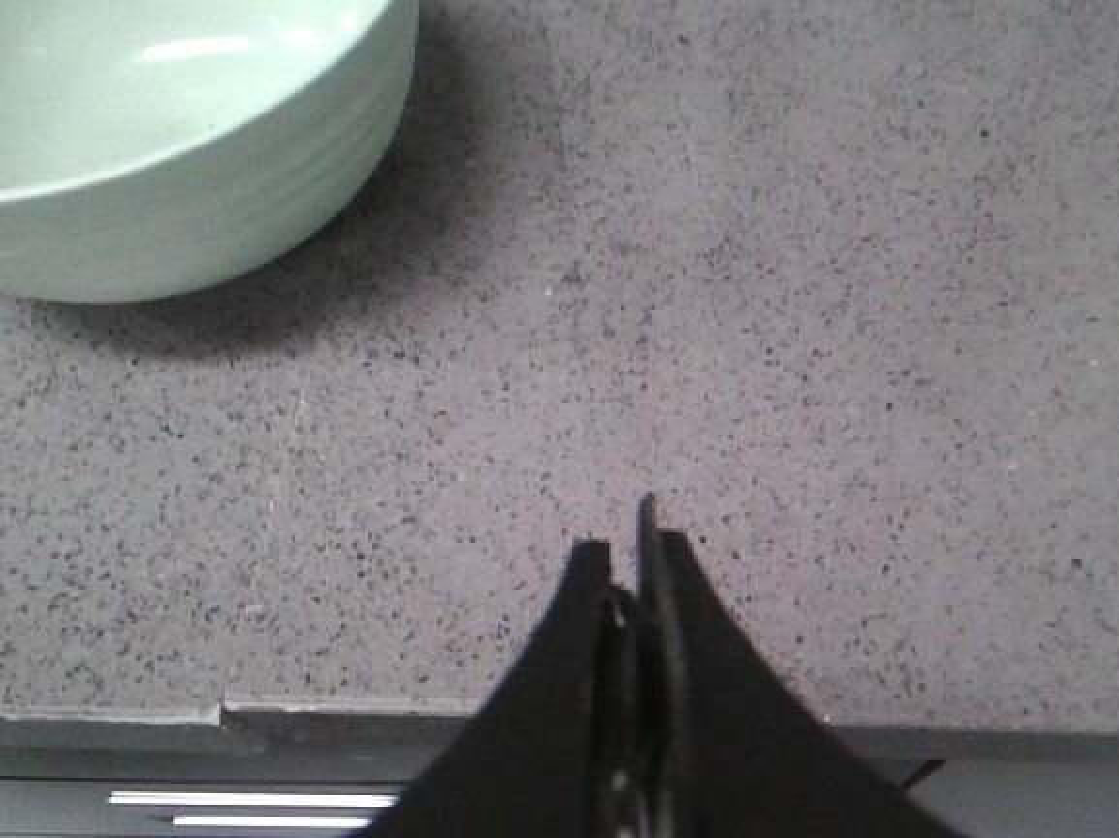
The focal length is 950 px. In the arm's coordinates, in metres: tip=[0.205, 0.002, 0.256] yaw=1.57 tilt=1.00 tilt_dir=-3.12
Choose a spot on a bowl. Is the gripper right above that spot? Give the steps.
Bowl: pixel (208, 63)
Spot straight below the gripper: (665, 836)
Error right in the image ≈ -0.165 m
Error up in the image ≈ 0.270 m
Image right, in the arm's axes = (cos(yaw), sin(yaw)) = (cos(1.57), sin(1.57)) = (0.001, 1.000)
Image up, in the arm's axes = (-sin(yaw), cos(yaw)) = (-1.000, 0.001)
Move = error right × image right + error up × image up = -0.165 × (0.001, 1.000) + 0.270 × (-1.000, 0.001) = (-0.270, -0.165) m
Target = tip + move = (0.205, 0.002) + (-0.270, -0.165) = (-0.065, -0.163) m
Length of the move = √((-0.270)² + (-0.165)²) = 0.316 m
Lined up (within 0.02 m)? 0.316 ≥ 0.02, so no
